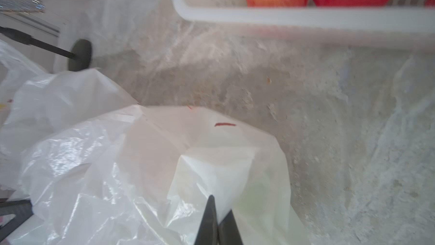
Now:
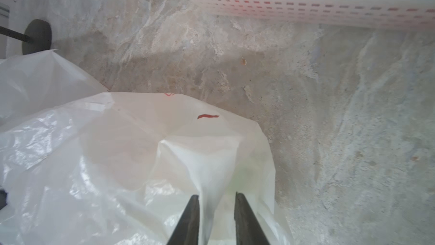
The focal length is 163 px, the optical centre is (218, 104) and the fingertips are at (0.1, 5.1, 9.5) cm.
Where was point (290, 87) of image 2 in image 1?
[317, 107]
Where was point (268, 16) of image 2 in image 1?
[294, 38]
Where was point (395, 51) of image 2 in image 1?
out of view
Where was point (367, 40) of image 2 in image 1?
[403, 61]
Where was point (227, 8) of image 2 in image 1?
[252, 31]
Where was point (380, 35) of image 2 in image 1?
[419, 57]
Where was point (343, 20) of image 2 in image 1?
[376, 43]
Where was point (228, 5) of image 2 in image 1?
[254, 29]
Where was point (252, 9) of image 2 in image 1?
[278, 32]
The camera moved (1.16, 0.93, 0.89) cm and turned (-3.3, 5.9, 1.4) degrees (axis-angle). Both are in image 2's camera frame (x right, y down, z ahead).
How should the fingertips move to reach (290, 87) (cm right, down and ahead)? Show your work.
In image 1: (317, 107)
Lens distortion: small
Without the rotation = (317, 107) rotated by (3.3, -5.9, -1.4) degrees = (295, 96)
Shift in y = 96 − 87 = 9 px, too small to triangulate
Estimated depth ≈ 20.8 cm
Right of the camera ≈ 9.1 cm
Down from the camera ≈ -2.0 cm
From the fingertips = (right, down, depth) − fingertips = (9.1, -2.0, 20.8) − (0.1, 5.1, 9.5) = (9.0, -7.1, 11.3) cm
Between the fingers? no
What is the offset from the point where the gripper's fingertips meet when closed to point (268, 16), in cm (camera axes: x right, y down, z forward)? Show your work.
In image 1: (294, 38)
Lens distortion: small, but non-square pixels can throw off triangulation
Estimated depth ≈ 20.6 cm
Right of the camera ≈ 6.3 cm
Down from the camera ≈ -10.4 cm
From the fingertips = (right, down, depth) − fingertips = (6.3, -10.4, 20.6) − (0.1, 5.1, 9.5) = (6.2, -15.5, 11.1) cm
Between the fingers? no
